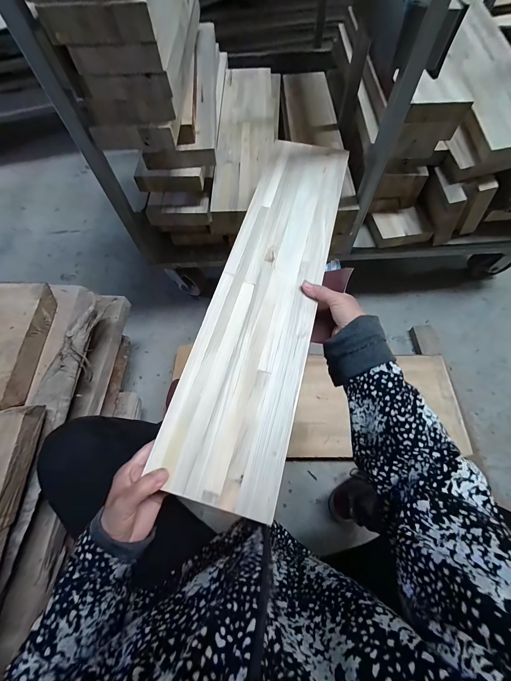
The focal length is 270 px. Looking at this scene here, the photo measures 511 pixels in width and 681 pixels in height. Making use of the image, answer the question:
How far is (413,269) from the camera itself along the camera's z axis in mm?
1011

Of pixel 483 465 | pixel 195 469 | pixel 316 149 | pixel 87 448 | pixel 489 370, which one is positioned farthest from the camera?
pixel 489 370

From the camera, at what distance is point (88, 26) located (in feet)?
1.224

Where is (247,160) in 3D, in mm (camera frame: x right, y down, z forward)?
(-20, -451, 687)

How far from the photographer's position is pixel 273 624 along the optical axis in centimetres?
20.0

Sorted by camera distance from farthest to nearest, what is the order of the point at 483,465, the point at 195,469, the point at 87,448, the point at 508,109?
the point at 483,465 > the point at 508,109 > the point at 87,448 > the point at 195,469

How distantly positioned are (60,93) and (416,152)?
743 mm

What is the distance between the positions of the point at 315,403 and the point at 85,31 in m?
0.825

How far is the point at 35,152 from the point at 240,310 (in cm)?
192.0

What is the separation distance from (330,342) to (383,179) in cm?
57.4

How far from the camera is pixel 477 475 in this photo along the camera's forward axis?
0.864 feet

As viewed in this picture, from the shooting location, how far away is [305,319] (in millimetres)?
380

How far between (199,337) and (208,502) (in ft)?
0.638

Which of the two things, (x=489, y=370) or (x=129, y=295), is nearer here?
(x=489, y=370)

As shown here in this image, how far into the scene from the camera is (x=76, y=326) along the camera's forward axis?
21.65 inches

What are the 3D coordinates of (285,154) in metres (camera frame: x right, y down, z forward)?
(0.058, -0.362, 0.534)

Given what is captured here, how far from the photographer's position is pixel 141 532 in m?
0.309

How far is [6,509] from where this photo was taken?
0.398 metres

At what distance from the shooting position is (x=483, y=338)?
0.946m

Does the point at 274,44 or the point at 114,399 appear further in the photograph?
the point at 274,44

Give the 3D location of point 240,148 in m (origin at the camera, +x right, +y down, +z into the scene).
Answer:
(-0.038, -0.494, 0.705)

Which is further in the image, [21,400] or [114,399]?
[114,399]

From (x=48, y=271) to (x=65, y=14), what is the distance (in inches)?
36.64
